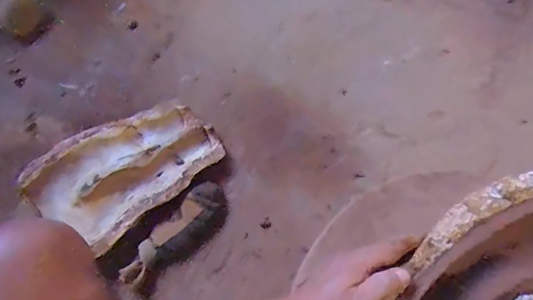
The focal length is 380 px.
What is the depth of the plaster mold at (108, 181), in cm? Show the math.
Edges: (49, 219), (188, 107)
Actual span ≈ 34.9 cm
Span in the image = √((188 − 49)² + (219 − 107)²) = 179 px
Distance from the camera = focal length × actual span / span in the image = 380 × 34.9 / 179 = 74.1 cm
